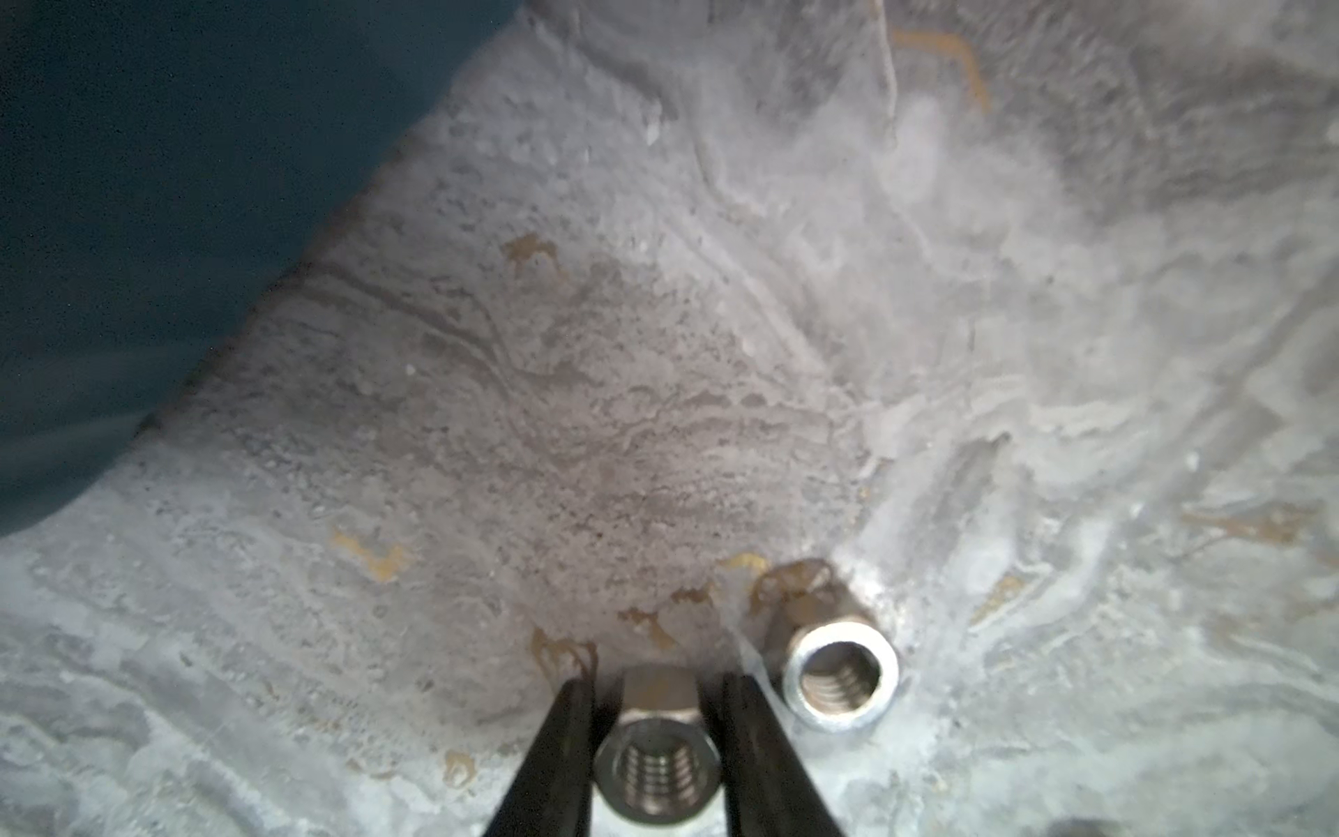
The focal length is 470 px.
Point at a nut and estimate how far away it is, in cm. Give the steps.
Location: (830, 658)
Edge pixels: (781, 604), (876, 720)
Span in pixels = √((876 - 781)² + (720 - 604)²) = 150 px
True span ≈ 2.8 cm
Depth = focal length × true span / span in pixels = 470 × 2.8 / 150 = 8.8 cm
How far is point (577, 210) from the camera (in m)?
0.077
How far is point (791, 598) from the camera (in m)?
0.090
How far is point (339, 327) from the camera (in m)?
0.081
